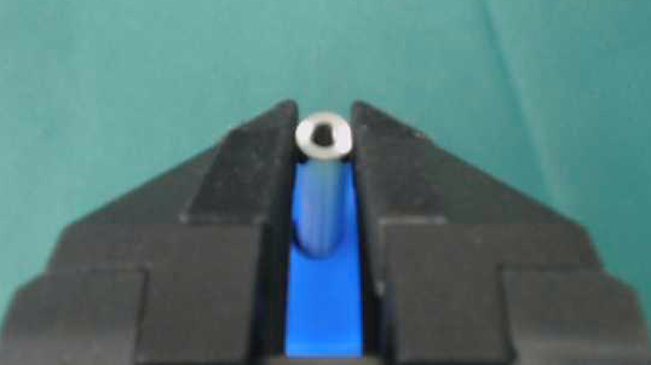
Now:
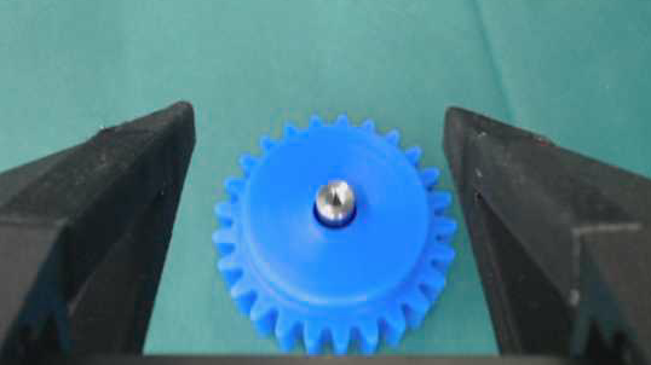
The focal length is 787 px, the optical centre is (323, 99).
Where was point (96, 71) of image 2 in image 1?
[43, 69]
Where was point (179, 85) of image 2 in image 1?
[139, 85]
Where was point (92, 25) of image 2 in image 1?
[40, 17]
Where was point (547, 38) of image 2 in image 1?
[562, 29]
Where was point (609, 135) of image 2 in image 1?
[636, 141]
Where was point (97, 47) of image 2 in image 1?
[45, 41]
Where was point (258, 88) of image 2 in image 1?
[231, 88]
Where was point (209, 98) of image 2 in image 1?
[174, 99]
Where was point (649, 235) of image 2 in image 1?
on the gripper
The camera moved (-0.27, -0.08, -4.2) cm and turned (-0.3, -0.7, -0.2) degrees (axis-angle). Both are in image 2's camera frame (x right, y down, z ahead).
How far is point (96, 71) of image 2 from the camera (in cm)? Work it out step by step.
Same point in image 1: (43, 69)
Lens distortion: small
With the camera's turn undone = (43, 69) rotated by (0.3, 0.7, 0.2) degrees = (54, 64)
Disparity in x = 54 − 96 = -42 px
Pixels from centre = 54 − 323 = -269 px
Depth = (focal length × move right − pixels from centre × move ahead) ÷ disparity = (787 × (-0.27) − (-269) × (-4.2)) ÷ (-42) = (-212.49 − 1129.8) ÷ (-42) = -1342.29 ÷ (-42) = 32.0 cm
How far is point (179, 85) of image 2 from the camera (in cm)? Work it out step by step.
Same point in image 1: (139, 85)
Lens distortion: small
With the camera's turn undone = (139, 85) rotated by (0.3, 0.7, 0.2) degrees = (149, 80)
Disparity in x = 149 − 179 = -30 px
Pixels from centre = 149 − 323 = -174 px
Depth = (focal length × move right − pixels from centre × move ahead) ÷ disparity = (787 × (-0.27) − (-174) × (-4.2)) ÷ (-30) = (-212.49 − 730.8) ÷ (-30) = -943.29 ÷ (-30) = 31.4 cm
